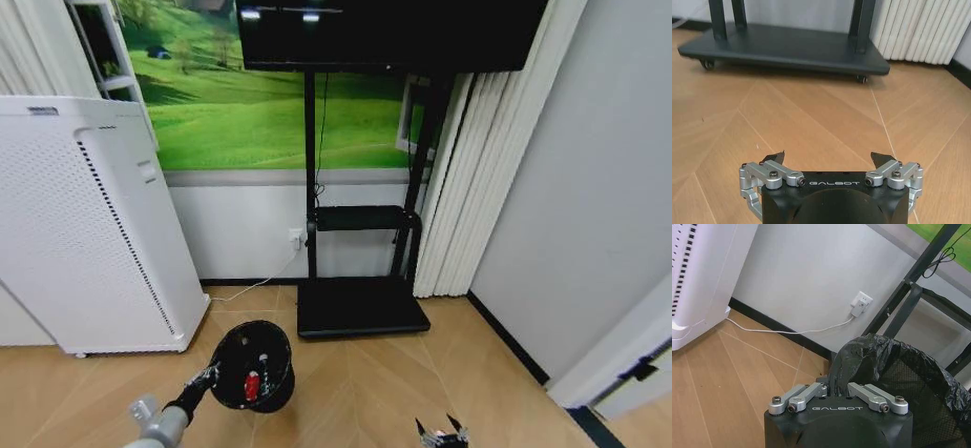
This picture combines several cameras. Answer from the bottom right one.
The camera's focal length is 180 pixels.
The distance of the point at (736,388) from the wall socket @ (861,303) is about 69 centimetres.
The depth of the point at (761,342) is 90 centimetres.
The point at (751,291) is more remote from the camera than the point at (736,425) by 46 centimetres.
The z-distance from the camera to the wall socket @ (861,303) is 95 centimetres.
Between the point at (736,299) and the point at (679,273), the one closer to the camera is the point at (679,273).
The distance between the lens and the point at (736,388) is 61 centimetres.
